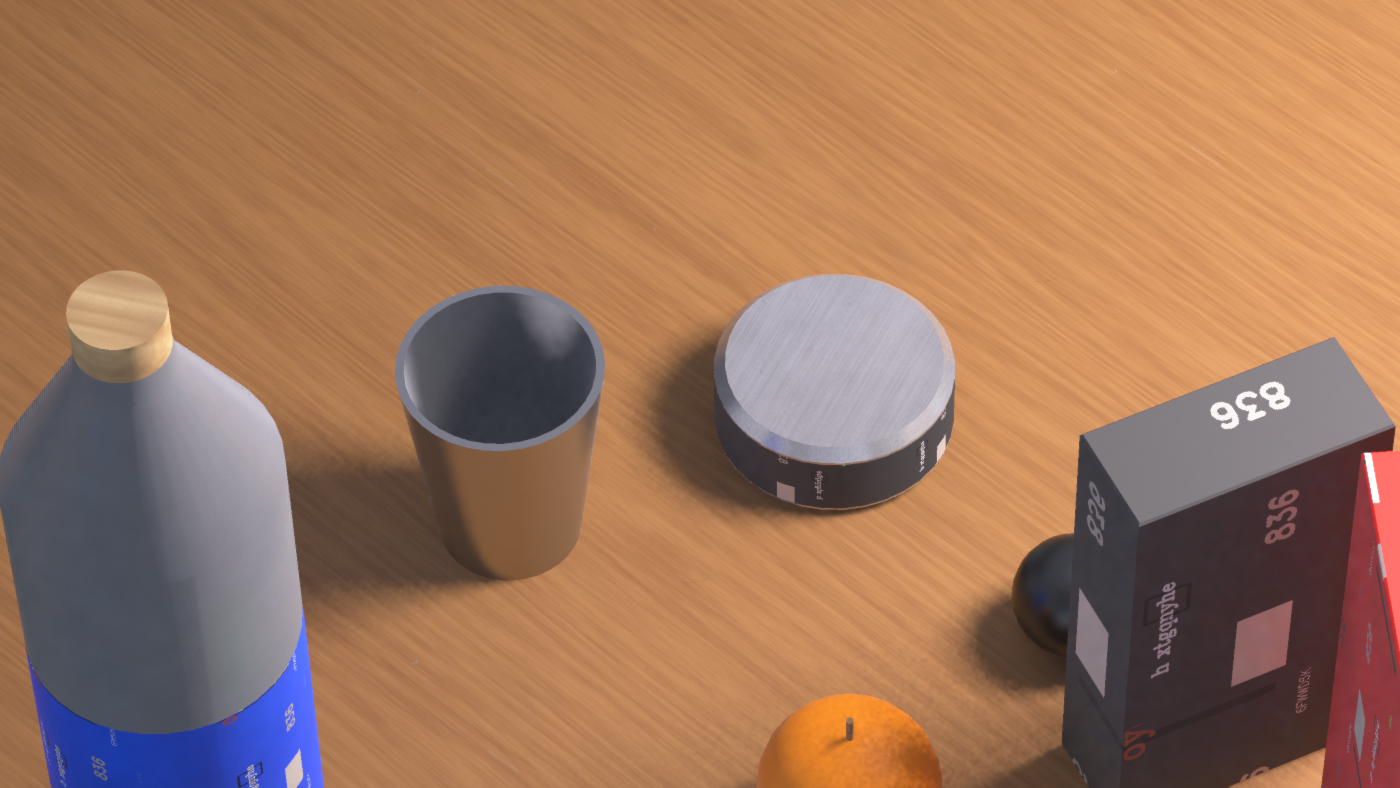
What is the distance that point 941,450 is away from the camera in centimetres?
207.6

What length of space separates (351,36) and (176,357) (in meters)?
0.478

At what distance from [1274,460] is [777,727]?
0.681ft

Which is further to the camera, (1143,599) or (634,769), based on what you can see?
(634,769)

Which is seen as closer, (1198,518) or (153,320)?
(153,320)

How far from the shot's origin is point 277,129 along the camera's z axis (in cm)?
218.3

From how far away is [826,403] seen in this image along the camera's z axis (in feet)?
6.746

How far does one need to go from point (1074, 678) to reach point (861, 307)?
183 millimetres

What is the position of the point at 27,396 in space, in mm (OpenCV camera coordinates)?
(-241, 1, 2108)

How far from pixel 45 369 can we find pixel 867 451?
0.994 feet

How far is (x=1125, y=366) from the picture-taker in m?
2.109

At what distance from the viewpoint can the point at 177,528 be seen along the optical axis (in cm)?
176.2

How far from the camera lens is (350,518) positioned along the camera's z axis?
207.2 cm

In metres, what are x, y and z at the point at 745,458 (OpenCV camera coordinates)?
(0.016, 0.023, 2.066)

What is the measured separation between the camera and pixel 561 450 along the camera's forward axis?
1.992 meters

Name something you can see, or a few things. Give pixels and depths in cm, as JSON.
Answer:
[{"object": "box", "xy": [1215, 574], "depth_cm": 189.0}, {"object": "can", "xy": [834, 391], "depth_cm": 205.9}]

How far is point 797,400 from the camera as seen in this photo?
205.7 cm

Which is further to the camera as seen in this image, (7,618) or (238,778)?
(7,618)
